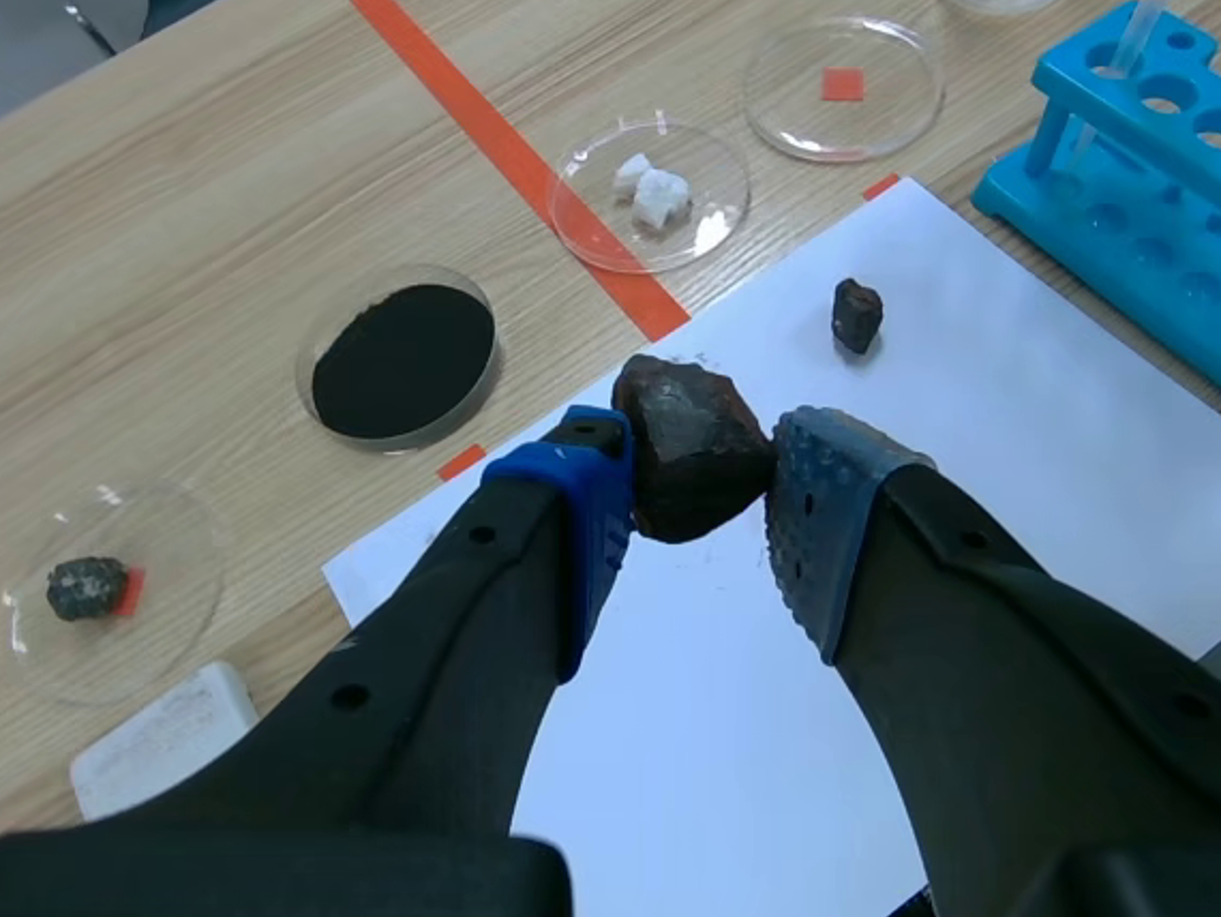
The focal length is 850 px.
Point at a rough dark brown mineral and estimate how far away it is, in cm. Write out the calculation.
Position in the image: (701, 448)
Edge pixels: (680, 365), (713, 528)
Size in the image = sqrt((713 - 680)^2 + (528 - 365)^2) = 166 px
Actual size ≈ 2.9 cm
Depth = focal length * actual size / size in the image = 850 * 2.9 / 166 = 14.8 cm
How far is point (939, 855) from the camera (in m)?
0.101
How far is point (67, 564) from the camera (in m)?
0.320
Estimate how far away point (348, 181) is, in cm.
42.5
